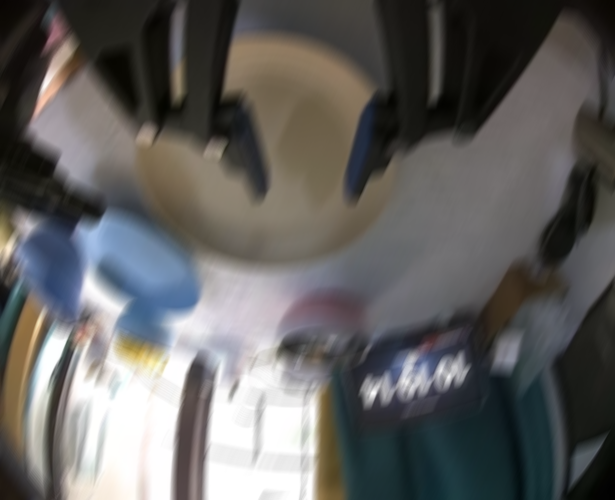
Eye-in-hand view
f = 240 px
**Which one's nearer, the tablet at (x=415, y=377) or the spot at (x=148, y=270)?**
The spot at (x=148, y=270)

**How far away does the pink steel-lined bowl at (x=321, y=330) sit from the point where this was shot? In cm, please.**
~23.8cm

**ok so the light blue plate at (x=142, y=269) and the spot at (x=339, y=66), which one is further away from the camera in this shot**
The light blue plate at (x=142, y=269)

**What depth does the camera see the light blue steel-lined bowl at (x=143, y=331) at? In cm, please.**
~27.8cm

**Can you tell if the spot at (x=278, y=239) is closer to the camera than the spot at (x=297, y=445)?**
Yes

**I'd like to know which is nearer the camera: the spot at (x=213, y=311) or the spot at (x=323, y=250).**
The spot at (x=323, y=250)

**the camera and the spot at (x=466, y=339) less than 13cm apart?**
No

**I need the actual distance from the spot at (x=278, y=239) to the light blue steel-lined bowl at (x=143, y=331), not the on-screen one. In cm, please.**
~26.6cm

